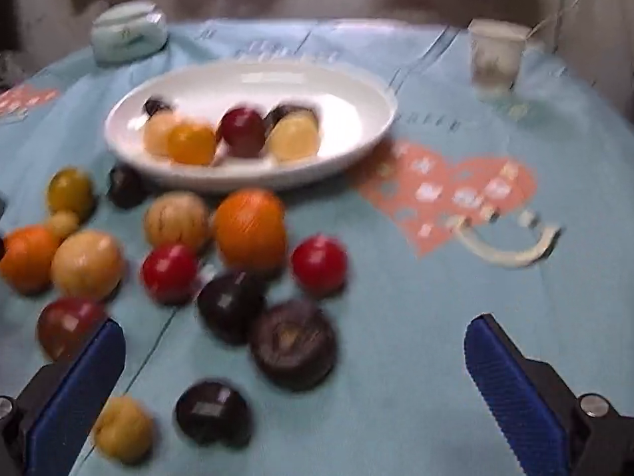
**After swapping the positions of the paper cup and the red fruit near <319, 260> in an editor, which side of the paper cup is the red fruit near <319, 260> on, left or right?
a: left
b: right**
b

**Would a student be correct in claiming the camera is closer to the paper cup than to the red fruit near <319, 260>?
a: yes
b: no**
b

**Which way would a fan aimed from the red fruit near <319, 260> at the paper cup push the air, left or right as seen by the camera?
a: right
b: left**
a

